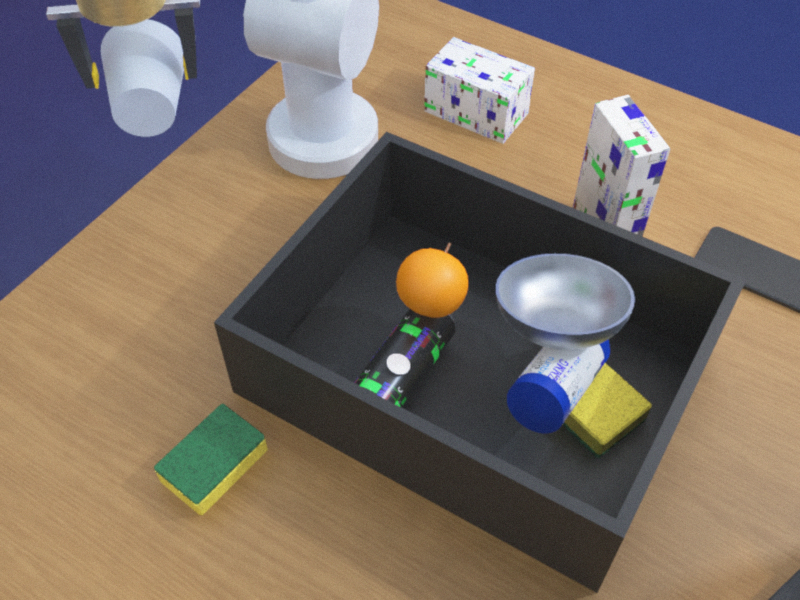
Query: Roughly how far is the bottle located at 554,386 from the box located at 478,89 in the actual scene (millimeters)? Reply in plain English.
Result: Going straight from the bottle located at 554,386 to the box located at 478,89 covers 455 millimetres.
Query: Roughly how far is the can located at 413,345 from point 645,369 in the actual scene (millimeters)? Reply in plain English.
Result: Going straight from the can located at 413,345 to point 645,369 covers 245 millimetres.
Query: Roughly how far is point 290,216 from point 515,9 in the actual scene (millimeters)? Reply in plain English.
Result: Going straight from point 290,216 to point 515,9 covers 1765 millimetres.
